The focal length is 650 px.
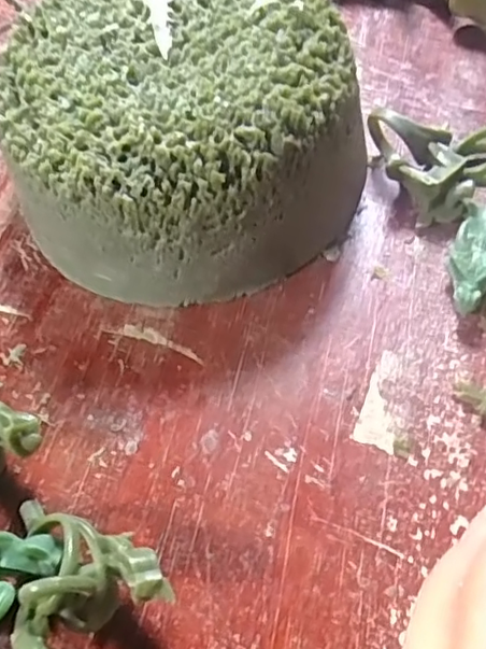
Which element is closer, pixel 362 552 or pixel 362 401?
pixel 362 552

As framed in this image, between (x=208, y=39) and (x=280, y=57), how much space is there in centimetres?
2.2

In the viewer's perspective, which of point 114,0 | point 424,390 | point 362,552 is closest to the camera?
point 362,552

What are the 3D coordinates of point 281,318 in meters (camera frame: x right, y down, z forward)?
(0.011, -0.002, 0.194)

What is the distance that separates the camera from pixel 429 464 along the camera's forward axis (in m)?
0.17

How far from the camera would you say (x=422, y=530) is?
0.16 m

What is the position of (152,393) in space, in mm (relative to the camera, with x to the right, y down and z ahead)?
(-26, 20, 184)

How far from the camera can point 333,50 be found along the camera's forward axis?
0.612 feet

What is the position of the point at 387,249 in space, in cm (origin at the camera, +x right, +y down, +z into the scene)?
(4.5, -2.3, 20.1)

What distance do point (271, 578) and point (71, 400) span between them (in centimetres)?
7.6

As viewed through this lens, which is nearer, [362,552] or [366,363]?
[362,552]

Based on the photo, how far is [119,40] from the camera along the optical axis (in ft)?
0.63

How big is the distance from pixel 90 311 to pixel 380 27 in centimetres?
15.5

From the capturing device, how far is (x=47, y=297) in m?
0.21

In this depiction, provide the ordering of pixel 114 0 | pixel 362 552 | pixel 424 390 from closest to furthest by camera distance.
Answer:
pixel 362 552, pixel 424 390, pixel 114 0

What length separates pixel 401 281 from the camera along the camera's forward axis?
0.640 feet

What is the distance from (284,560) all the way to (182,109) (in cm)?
11.8

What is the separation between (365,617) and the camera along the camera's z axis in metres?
0.15

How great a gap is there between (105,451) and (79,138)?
8.2 centimetres

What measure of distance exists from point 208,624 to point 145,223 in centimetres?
10.2

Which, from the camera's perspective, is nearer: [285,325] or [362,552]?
[362,552]

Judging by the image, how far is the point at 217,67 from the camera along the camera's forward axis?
0.18 m

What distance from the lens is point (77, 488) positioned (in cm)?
17.2
